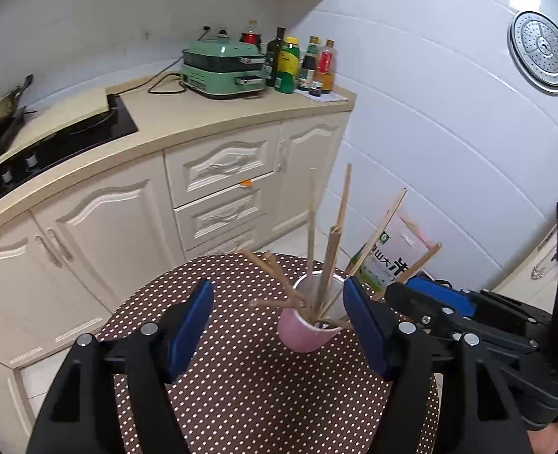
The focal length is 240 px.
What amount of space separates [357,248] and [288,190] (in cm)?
52.7

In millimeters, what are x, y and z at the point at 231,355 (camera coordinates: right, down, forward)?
(-66, 181, 298)

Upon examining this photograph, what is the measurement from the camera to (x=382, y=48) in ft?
2.247

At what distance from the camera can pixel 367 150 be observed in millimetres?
978

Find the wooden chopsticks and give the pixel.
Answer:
[329,259]

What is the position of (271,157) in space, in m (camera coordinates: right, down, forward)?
(-0.027, -0.248, 0.836)

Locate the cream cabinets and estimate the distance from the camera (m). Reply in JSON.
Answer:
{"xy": [121, 228], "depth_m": 0.587}

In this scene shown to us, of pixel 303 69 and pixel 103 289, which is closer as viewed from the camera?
pixel 103 289

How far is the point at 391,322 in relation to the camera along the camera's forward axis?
3.30 inches

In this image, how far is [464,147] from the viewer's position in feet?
2.097

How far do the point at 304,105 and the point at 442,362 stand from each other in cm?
84.8

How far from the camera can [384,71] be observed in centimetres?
73.8

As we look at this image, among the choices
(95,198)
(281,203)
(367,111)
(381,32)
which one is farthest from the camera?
(281,203)

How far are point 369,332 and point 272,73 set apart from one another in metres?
0.986

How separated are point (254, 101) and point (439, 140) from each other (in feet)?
2.270

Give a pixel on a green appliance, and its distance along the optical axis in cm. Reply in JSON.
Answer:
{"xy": [222, 71], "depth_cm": 61.9}

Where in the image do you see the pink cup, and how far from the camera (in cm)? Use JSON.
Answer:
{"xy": [307, 329], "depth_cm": 24.6}

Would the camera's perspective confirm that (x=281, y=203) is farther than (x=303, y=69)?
Yes

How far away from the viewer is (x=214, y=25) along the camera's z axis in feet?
2.509

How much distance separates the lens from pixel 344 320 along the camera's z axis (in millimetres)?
252

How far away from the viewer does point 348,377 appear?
294mm

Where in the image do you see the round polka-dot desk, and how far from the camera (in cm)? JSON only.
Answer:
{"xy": [260, 407], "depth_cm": 25.3}
